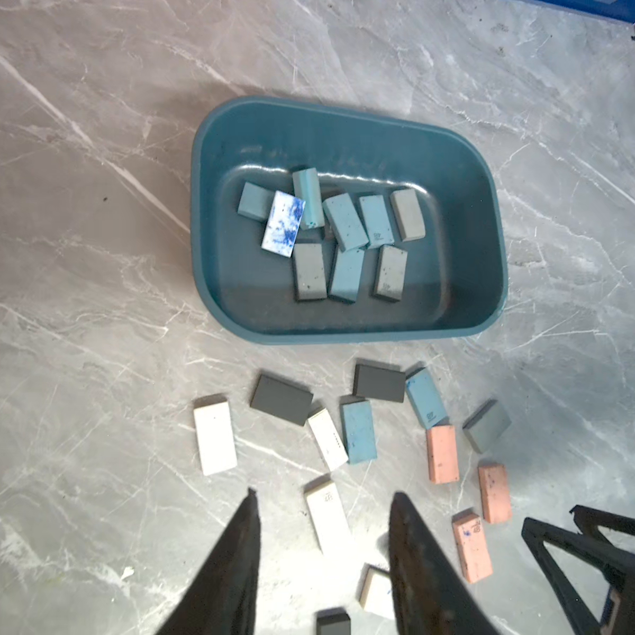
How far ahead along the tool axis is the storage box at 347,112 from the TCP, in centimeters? 24.2 centimeters from the fingertips.
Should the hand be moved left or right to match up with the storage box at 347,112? From what I can see, right.
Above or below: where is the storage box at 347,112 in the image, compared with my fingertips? The storage box at 347,112 appears above the fingertips in the image.
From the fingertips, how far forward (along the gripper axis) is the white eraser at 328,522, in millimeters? Still 112 millimeters.
